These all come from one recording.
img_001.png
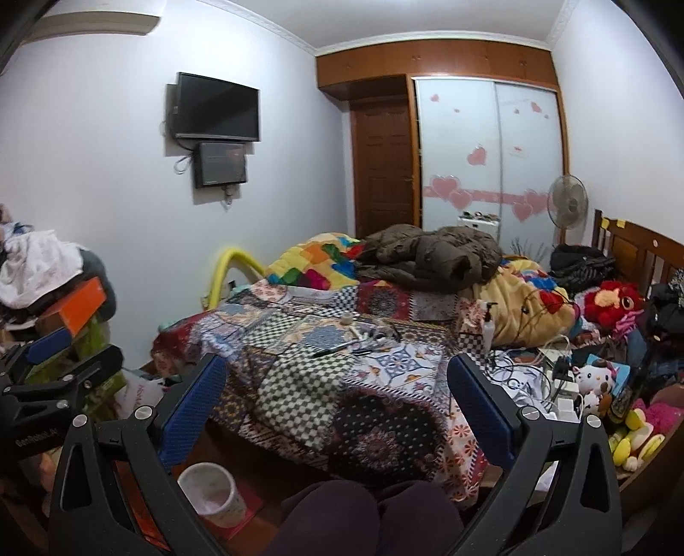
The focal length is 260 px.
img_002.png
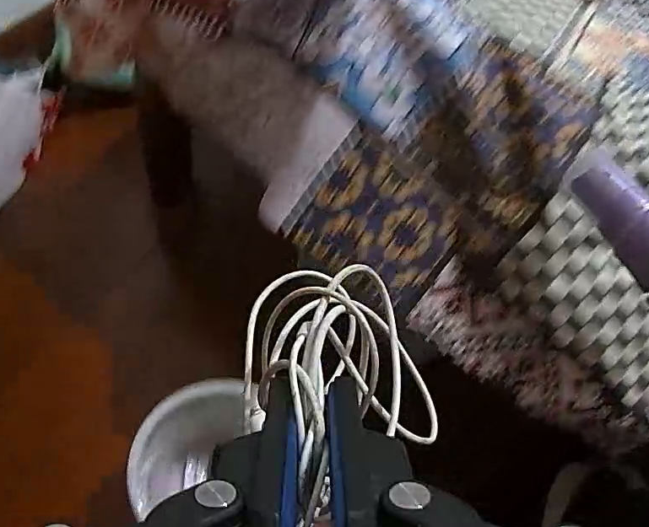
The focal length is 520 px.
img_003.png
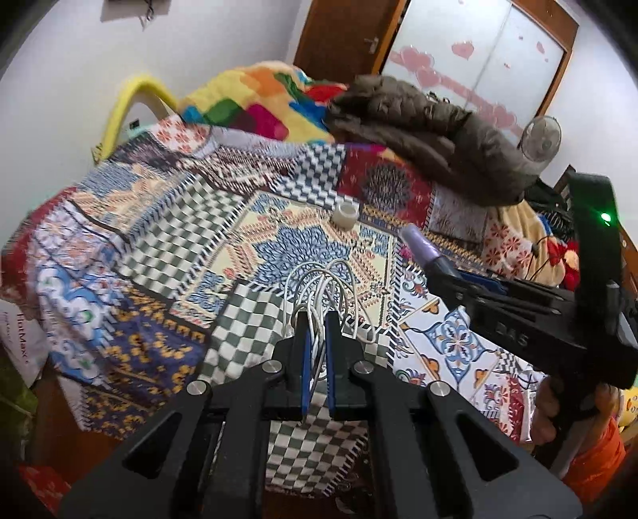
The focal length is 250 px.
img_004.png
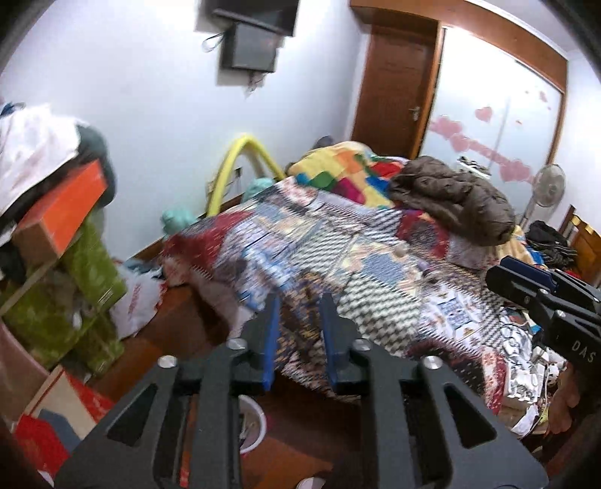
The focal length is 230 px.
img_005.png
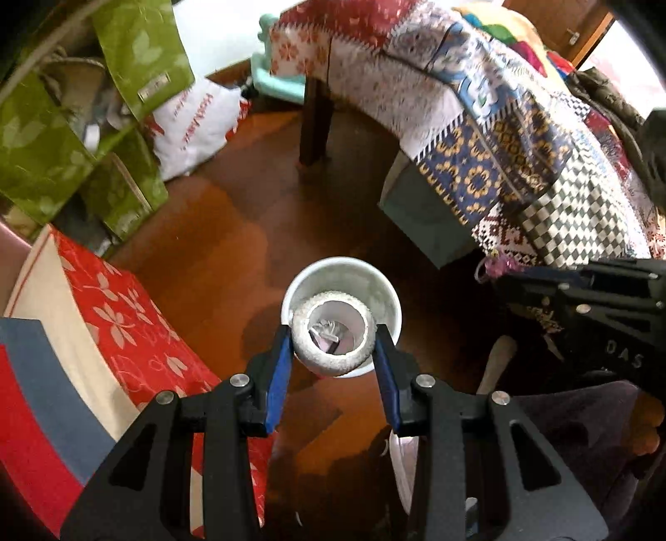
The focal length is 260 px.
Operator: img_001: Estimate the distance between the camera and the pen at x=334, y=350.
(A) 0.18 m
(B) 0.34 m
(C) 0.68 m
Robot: C
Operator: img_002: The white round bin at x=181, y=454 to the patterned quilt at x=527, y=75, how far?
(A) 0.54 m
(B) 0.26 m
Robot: A
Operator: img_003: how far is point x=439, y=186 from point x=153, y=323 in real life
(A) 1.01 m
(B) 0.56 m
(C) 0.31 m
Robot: B
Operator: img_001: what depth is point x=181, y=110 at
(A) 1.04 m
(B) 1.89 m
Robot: A
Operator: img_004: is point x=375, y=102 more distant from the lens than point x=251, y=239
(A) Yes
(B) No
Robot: A
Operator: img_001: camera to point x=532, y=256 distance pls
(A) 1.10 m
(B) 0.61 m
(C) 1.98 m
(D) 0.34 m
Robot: C
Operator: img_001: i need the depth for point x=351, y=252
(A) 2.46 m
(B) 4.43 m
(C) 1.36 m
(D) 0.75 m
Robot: C
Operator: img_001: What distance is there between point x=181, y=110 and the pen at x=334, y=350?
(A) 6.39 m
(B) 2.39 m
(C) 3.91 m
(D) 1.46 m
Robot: D
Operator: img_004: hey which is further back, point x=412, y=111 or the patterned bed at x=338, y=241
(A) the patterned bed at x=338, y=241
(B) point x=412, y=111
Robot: B
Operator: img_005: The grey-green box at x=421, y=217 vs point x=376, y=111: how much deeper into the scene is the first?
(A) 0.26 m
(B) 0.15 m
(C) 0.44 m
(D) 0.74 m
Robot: A
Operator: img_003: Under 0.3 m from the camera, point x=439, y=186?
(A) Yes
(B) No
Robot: B
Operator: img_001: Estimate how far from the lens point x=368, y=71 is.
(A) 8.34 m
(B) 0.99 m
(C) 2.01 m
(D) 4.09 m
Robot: C
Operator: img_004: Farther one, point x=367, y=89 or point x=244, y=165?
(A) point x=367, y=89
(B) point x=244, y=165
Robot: A
